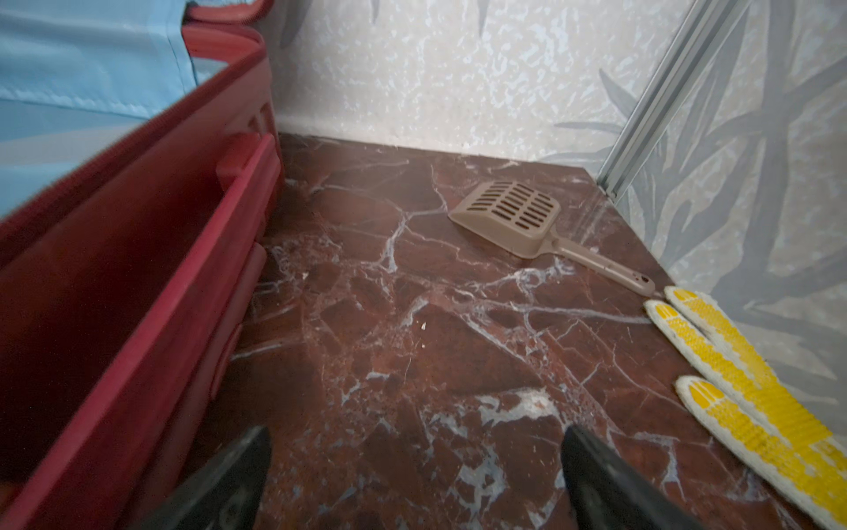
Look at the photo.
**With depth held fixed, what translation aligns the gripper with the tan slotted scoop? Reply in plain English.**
Go 0.088 meters to the right and 0.003 meters up.

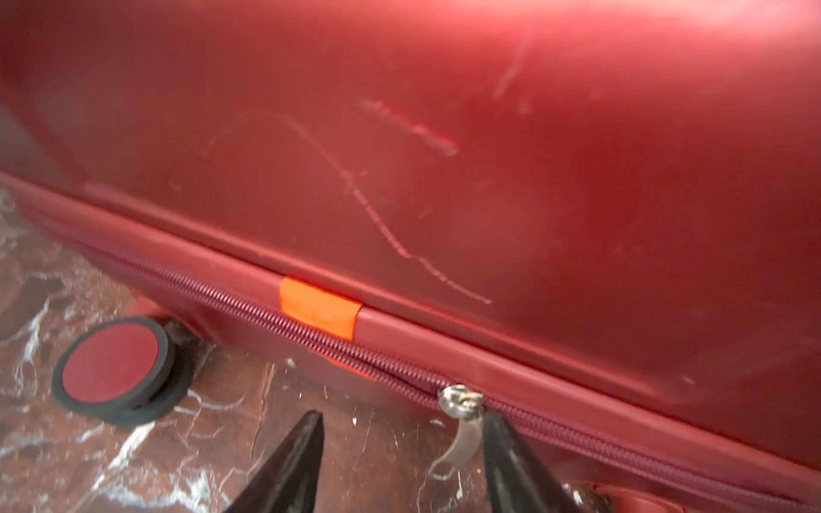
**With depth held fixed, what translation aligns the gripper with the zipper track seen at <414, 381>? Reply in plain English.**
Go 0.004 meters to the right and 0.001 meters up.

